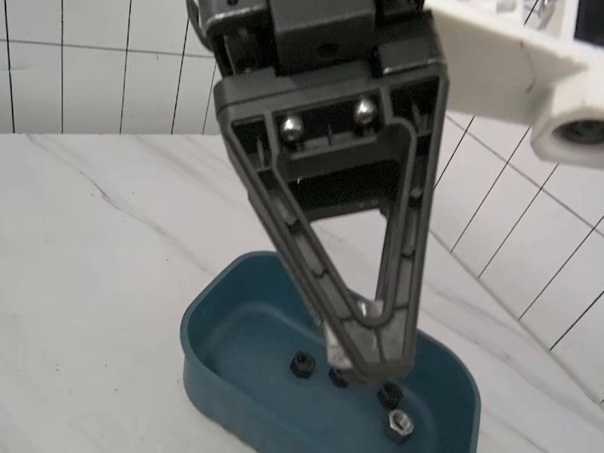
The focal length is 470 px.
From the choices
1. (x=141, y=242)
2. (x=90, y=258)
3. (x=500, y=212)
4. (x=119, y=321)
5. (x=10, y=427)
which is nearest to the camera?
(x=10, y=427)

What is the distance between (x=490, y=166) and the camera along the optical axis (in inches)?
26.09

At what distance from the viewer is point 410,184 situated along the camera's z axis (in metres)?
0.154

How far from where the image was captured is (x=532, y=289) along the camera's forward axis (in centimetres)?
62.7

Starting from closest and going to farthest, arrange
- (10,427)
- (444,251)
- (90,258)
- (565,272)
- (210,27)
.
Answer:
1. (210,27)
2. (10,427)
3. (90,258)
4. (565,272)
5. (444,251)

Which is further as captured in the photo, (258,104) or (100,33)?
(100,33)

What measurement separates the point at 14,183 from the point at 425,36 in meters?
0.520

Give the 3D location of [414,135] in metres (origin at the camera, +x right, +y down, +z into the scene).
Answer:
(0.036, -0.027, 0.154)

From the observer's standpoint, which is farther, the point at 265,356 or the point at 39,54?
the point at 39,54

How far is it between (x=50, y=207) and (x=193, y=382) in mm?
282

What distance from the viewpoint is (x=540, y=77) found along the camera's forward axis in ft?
0.565

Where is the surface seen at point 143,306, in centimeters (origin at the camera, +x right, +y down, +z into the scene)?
(-15.4, 7.3, 44.9)

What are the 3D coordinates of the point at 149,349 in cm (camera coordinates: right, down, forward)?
(-13.7, 10.3, 41.3)

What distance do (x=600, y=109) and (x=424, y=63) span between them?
0.260ft

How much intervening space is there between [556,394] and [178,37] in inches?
25.88

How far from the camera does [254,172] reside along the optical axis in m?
0.154

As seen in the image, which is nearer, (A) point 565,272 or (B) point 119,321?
(B) point 119,321

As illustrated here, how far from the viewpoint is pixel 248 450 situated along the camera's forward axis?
36.9 centimetres

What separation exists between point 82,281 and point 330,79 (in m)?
0.382

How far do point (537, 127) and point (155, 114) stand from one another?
0.648m

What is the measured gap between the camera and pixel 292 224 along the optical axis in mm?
148

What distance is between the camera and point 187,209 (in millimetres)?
589

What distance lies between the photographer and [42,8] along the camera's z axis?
0.577 metres
